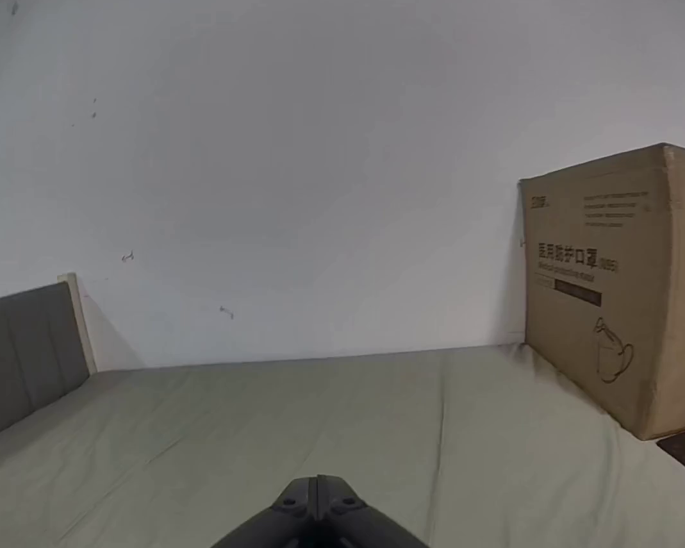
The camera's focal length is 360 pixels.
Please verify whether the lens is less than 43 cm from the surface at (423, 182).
no
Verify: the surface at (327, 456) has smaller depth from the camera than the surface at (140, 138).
yes
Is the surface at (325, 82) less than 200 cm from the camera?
yes
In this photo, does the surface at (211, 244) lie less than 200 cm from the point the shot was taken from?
yes
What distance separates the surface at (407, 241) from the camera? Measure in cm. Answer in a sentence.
The distance from the camera to the surface at (407, 241) is 106.1 cm.
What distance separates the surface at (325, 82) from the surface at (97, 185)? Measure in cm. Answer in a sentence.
The distance of the surface at (325, 82) from the surface at (97, 185) is about 83.7 cm.
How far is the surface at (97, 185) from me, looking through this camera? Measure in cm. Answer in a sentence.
Seen from the camera, the surface at (97, 185) lies at a depth of 106.8 cm.
